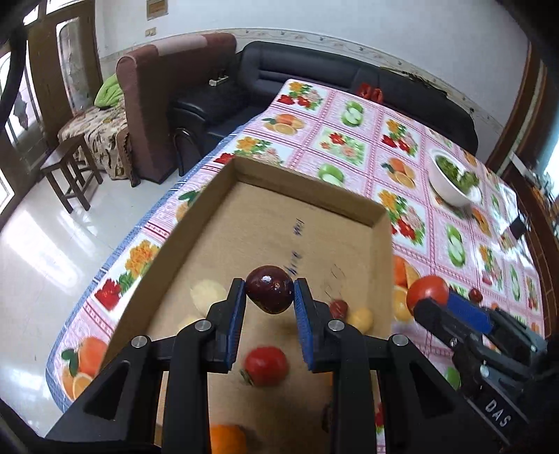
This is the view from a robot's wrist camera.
The way the dark plum must go, vertically in the frame, to land at the cardboard tray at pixel x=307, y=189 is up.
Pushing the red fruit at pixel x=266, y=366 to the cardboard tray at pixel x=307, y=189 moves it, in depth from the camera, farther
Pushing the dark plum to the cardboard tray at pixel x=307, y=189 moves it, in depth from the camera, farther
Sliding the cardboard tray at pixel x=307, y=189 over to the red fruit at pixel x=266, y=366 would move it in the image in this vertical direction: down.
